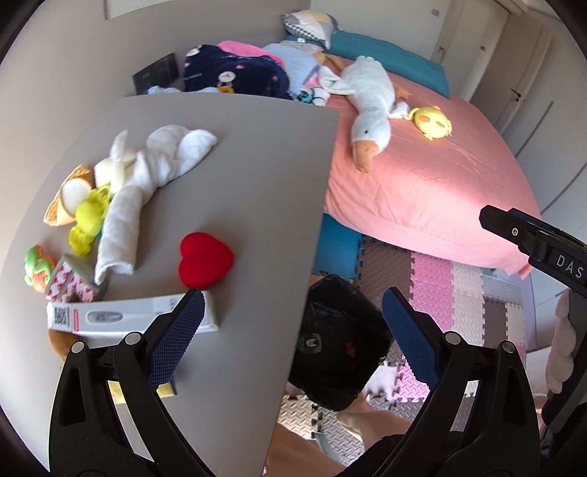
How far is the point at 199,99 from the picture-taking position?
32.5 centimetres

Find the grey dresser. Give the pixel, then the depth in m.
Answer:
(242, 176), 0.239 m

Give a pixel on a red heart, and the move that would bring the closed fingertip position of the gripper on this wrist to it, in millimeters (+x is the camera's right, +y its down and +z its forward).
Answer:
(206, 259), offset (-68, -15, 35)

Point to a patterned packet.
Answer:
(72, 284)

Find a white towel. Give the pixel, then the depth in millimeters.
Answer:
(147, 184), 186 millimeters

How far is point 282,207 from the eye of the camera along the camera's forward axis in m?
0.224

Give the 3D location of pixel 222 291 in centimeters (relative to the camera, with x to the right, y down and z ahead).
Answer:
(-5.9, 4.8, 17.6)

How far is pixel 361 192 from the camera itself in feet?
2.711

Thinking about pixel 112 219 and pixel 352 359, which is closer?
pixel 112 219

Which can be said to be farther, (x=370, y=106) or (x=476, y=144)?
(x=476, y=144)

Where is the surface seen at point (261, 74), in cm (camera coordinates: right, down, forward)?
(-8.2, -39.3, 45.5)

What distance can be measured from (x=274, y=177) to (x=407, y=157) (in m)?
0.712

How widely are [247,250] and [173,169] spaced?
0.124 m

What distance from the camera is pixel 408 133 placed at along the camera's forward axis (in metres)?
0.840

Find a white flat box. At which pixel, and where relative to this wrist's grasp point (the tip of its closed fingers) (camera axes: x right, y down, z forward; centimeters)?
(128, 317), offset (-12.4, 2.9, -0.3)

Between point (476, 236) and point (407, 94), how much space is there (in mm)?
872

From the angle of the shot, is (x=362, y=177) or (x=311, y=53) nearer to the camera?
(x=362, y=177)

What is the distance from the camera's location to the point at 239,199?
0.223 m

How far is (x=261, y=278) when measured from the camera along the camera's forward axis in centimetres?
18.5

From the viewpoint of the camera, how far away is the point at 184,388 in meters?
0.130

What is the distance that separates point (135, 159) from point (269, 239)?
16.0 centimetres

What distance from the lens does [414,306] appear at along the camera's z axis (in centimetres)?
93.1

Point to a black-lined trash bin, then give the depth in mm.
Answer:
[339, 352], 773 mm
